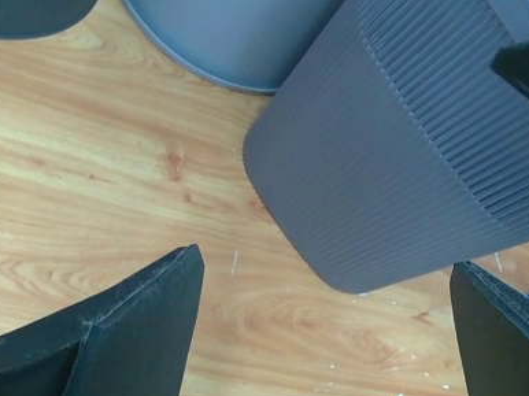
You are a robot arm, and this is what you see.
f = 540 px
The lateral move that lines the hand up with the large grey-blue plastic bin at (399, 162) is 1.8 inches to the right.
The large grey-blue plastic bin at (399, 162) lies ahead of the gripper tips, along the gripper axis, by 6.6 inches.
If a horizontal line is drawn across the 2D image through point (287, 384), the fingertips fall above it.
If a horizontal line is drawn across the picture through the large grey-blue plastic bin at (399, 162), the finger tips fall below it.
